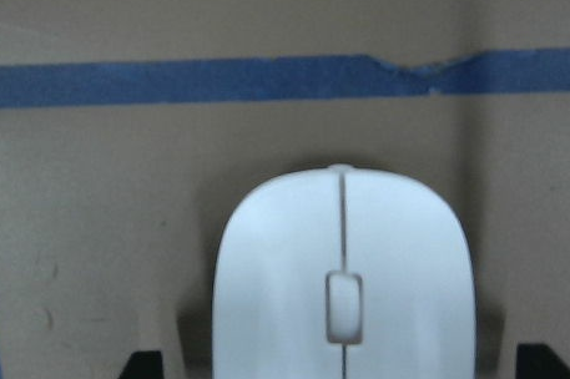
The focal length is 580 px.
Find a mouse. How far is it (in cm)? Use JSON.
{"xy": [344, 312], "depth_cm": 12.3}
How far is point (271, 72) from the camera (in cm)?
13.1
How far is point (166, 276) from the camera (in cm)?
14.5
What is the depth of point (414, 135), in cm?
13.4
